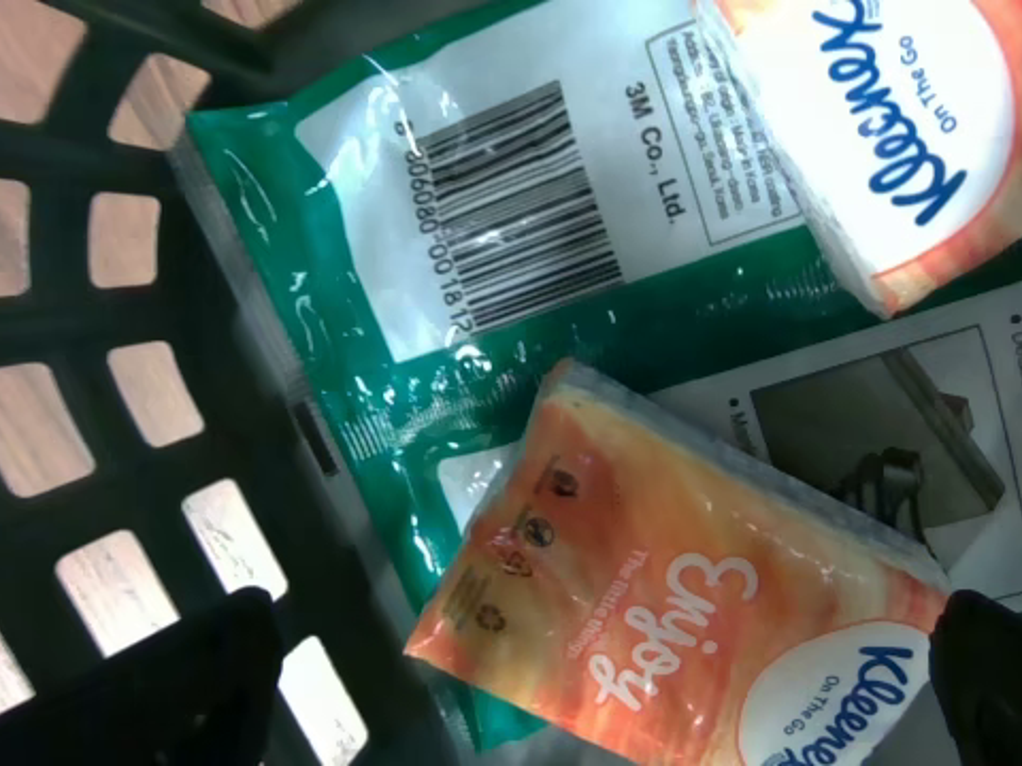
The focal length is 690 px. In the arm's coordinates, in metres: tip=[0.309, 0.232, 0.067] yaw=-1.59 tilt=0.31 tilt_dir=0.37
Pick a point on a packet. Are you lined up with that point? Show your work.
Packet: at (690, 609)
Going straight down, the gripper lands at: (600, 596)
Offset right in the picture ≈ 0.013 m
Offset up in the picture ≈ -0.002 m
Picture right, in the arm's axes = (cos(yaw), sin(yaw)) = (cos(-1.59), sin(-1.59)) = (-0.019, -1.000)
Picture up, in the arm's axes = (-sin(yaw), cos(yaw)) = (1.000, -0.019)
Move = offset right × picture right + offset up × picture up = 0.013 × (-0.019, -1.000) + (-0.002) × (1.000, -0.019) = (-0.002, -0.013) m
Target = tip + move = (0.309, 0.232) + (-0.002, -0.013) = (0.307, 0.219) m
Length of the move = √((-0.002)² + (-0.013)²) = 0.013 m
Lined up (within 0.02 m)? 0.013 < 0.02, so yes
